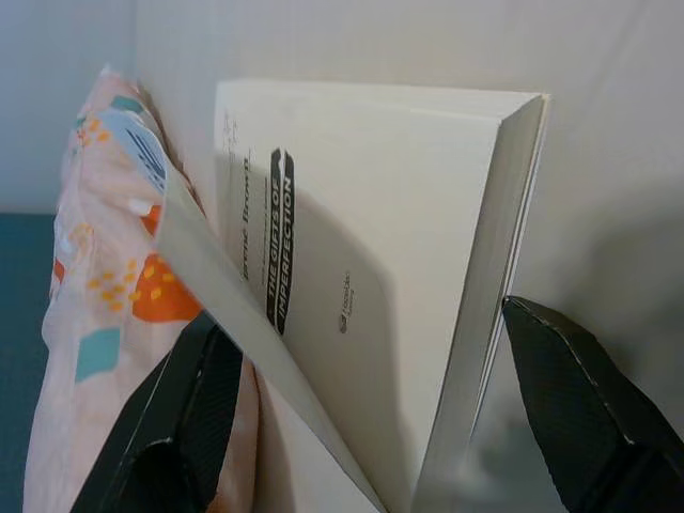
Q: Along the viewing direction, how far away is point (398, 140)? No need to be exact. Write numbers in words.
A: Ninety-five millimetres.
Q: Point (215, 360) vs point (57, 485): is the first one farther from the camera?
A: No.
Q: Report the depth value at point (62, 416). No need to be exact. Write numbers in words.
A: Two hundred thirty-one millimetres.
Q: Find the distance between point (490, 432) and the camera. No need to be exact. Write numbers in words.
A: One hundred fourteen millimetres.
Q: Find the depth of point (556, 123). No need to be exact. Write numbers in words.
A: Eighty-nine millimetres.
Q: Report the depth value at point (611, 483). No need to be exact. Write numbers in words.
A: Sixty-nine millimetres.
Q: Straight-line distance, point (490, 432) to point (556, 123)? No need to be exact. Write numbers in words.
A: Seventy-eight millimetres.
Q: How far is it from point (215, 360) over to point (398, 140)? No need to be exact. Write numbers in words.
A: Fifty-nine millimetres.
